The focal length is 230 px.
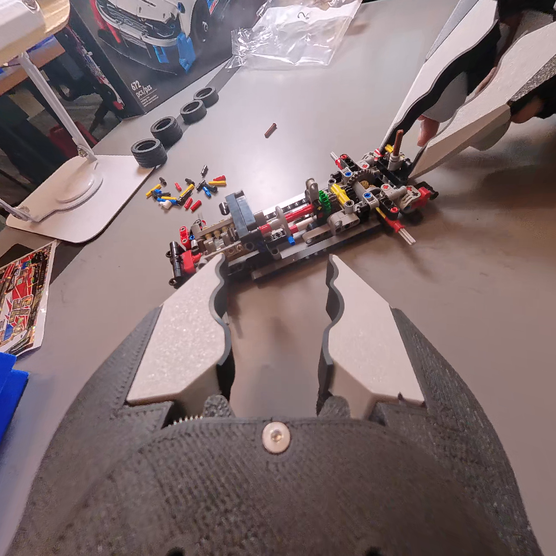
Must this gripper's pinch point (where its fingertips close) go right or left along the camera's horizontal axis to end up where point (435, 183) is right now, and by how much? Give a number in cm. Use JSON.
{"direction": "right", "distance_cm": 14.6}

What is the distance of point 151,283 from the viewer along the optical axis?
238mm

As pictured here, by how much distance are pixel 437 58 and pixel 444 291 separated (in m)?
0.174

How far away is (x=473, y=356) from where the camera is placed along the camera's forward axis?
0.146 meters

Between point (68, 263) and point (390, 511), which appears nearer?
point (390, 511)

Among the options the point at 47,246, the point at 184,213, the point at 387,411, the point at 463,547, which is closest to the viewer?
the point at 463,547

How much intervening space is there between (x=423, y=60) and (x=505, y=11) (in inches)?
8.25

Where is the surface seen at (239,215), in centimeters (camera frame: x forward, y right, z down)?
(17.2, -2.9, -4.6)

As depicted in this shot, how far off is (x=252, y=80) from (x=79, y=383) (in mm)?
514

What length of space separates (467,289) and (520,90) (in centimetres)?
12.4

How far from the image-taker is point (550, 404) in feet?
0.416

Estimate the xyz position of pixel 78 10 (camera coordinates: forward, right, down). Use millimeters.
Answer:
(341, -292, -390)

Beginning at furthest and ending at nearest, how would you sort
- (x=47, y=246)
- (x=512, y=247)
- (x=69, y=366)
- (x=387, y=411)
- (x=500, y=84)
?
1. (x=47, y=246)
2. (x=69, y=366)
3. (x=512, y=247)
4. (x=500, y=84)
5. (x=387, y=411)

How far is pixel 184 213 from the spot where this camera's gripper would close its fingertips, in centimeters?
18.0

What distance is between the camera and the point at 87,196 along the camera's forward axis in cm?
33.6

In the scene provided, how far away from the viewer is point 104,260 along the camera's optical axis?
0.893ft

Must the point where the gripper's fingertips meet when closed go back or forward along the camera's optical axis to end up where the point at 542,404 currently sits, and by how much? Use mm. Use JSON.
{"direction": "back", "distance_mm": 25}

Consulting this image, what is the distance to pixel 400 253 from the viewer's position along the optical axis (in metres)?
0.191

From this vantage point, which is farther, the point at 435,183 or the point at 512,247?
the point at 435,183

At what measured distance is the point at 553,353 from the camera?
13.7 centimetres

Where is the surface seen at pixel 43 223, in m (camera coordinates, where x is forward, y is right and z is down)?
(0.335, -0.338, -0.078)

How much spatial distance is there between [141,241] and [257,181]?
0.154 m

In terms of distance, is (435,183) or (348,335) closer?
(348,335)

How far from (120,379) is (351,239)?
18.4cm

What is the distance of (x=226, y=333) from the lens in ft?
0.265

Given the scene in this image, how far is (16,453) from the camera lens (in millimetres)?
182

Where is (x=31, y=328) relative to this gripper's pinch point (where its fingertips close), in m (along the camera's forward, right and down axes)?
(0.088, -0.254, 0.067)
